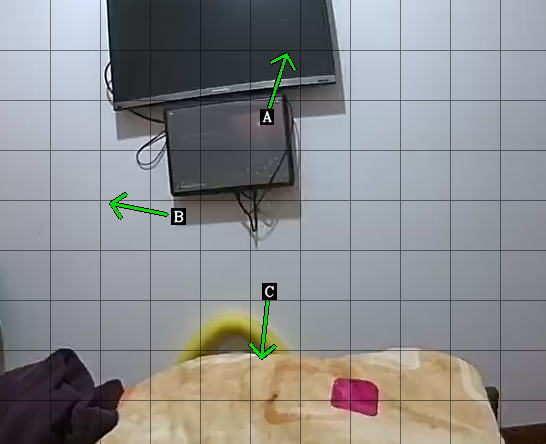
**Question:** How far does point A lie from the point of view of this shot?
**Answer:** 1.58 meters from the camera.

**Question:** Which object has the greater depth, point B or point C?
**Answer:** Point B lies farther out.

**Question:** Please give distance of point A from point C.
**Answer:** That's roughly 0.99 meters.

